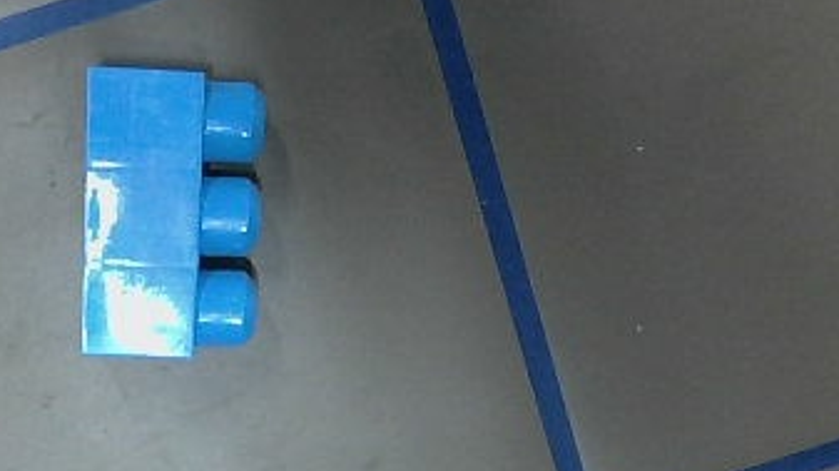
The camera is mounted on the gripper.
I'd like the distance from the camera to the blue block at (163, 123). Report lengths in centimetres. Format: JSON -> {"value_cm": 36.7}
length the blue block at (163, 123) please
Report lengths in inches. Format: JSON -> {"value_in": 3.6}
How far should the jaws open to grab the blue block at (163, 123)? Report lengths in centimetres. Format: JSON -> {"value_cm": 5.6}
